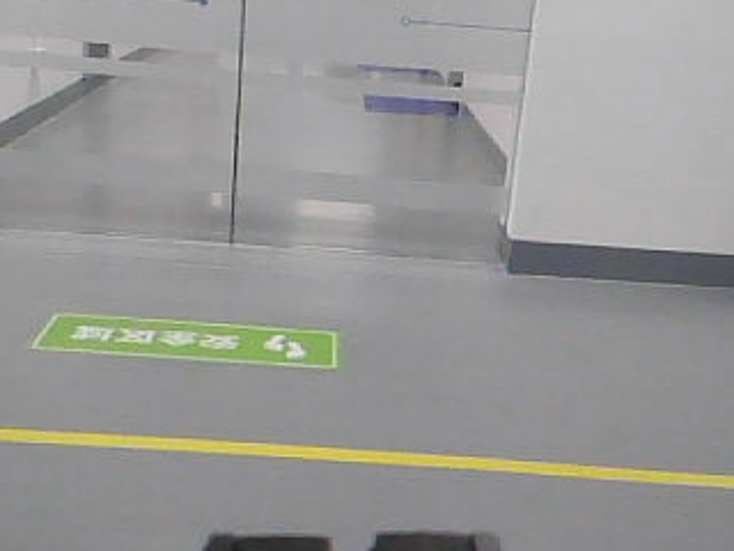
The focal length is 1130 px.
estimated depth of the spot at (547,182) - 366 cm
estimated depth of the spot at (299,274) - 349 cm
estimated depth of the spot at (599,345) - 307 cm
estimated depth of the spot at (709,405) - 272 cm
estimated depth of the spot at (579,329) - 318 cm
